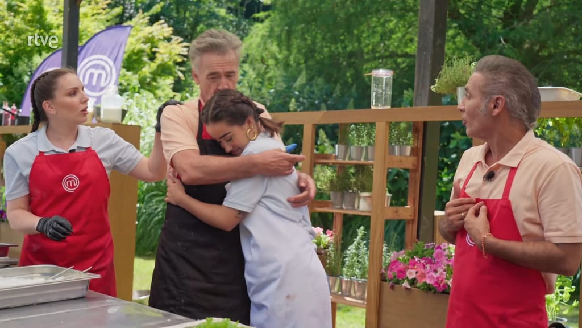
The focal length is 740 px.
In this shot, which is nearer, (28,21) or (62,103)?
(62,103)

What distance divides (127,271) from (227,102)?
8.29 ft

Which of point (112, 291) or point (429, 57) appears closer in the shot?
point (112, 291)

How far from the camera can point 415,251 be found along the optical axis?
3.81 meters

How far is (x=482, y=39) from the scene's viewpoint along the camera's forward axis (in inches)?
364

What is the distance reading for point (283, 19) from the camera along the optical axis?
37.8 ft

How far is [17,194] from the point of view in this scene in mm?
2826

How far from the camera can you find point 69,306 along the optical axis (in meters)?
2.01

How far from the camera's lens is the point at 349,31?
10695mm

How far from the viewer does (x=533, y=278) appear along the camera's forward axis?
202 centimetres

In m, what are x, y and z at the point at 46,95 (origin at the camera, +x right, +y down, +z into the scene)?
(-0.98, -0.27, 2.96)

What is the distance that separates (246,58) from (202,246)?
1243cm

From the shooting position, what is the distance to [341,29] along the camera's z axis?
10734mm

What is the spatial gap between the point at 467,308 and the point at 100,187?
1534 millimetres

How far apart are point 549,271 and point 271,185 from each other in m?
0.82

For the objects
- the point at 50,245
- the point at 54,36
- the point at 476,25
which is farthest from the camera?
the point at 54,36

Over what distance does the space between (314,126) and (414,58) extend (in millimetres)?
5970

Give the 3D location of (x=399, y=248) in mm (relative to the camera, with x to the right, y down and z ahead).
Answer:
(617, 481, 4203)

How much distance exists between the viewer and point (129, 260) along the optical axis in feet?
14.6

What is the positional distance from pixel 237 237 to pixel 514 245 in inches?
33.7

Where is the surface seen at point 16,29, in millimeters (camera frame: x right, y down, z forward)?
(-5076, -2478, 13664)

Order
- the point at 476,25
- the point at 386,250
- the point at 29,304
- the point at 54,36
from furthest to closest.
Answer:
the point at 54,36 → the point at 476,25 → the point at 386,250 → the point at 29,304

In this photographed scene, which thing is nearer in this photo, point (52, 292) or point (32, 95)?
point (52, 292)
